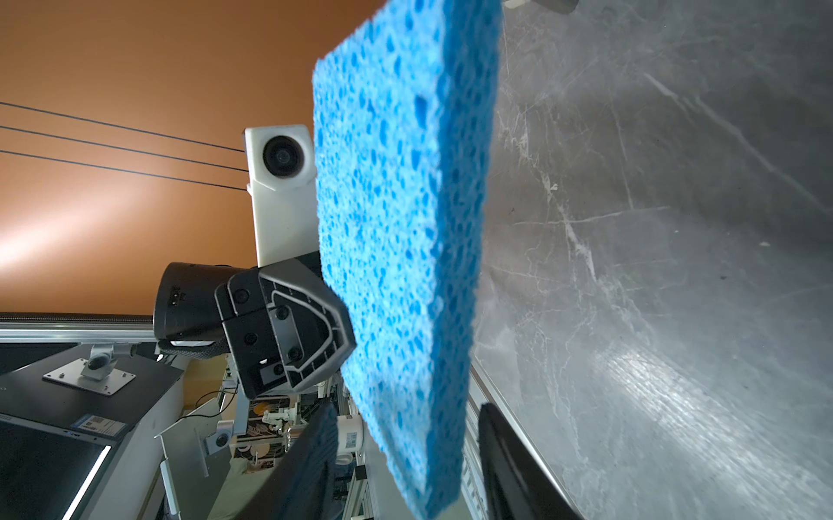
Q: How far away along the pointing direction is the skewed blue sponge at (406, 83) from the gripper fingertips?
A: About 0.8cm
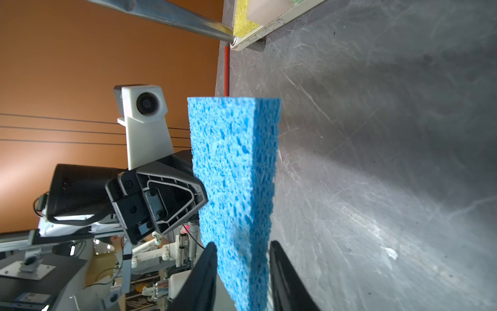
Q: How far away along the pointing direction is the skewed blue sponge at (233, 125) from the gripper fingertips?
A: About 3.3cm
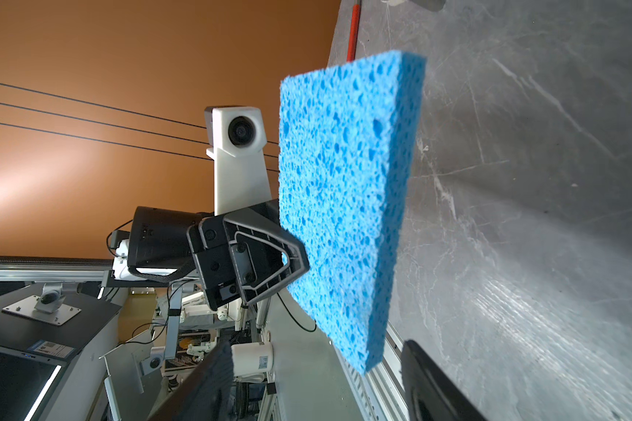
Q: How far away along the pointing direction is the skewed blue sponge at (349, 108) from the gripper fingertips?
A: About 4.1cm
